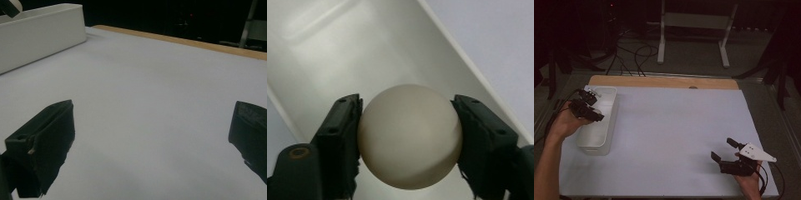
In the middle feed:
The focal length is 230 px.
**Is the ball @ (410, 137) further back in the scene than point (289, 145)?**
No

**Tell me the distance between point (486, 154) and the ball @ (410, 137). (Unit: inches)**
It comes to 1.0 inches.

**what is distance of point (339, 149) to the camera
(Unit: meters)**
Approximately 0.074 meters.

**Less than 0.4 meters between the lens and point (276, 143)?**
Yes

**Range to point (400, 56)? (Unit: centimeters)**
It's roughly 21.4 centimeters from the lens.

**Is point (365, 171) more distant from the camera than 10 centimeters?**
Yes

